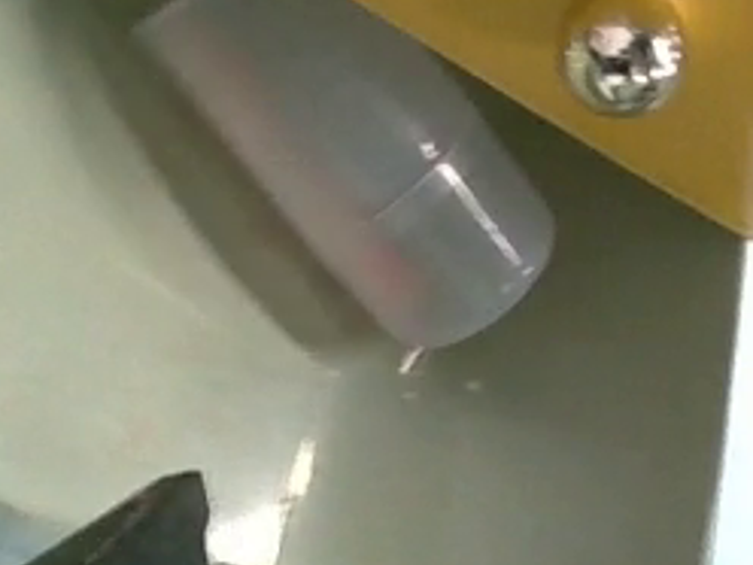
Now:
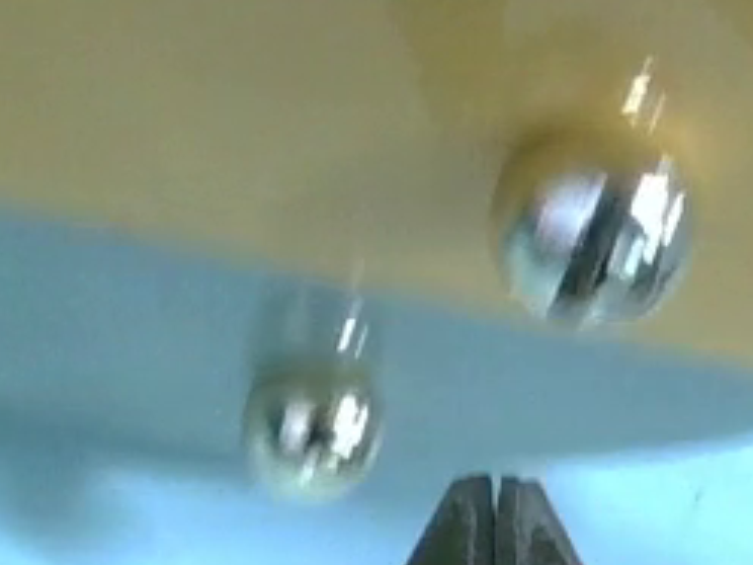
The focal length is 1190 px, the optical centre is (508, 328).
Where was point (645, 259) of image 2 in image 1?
[652, 75]
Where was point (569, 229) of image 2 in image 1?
[615, 43]
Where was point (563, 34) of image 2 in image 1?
out of view
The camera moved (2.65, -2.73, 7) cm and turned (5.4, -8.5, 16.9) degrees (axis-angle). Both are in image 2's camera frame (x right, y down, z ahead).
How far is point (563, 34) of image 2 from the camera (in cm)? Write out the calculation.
In image 1: out of view, so can't triangulate
Estimated depth ≈ 11.1 cm
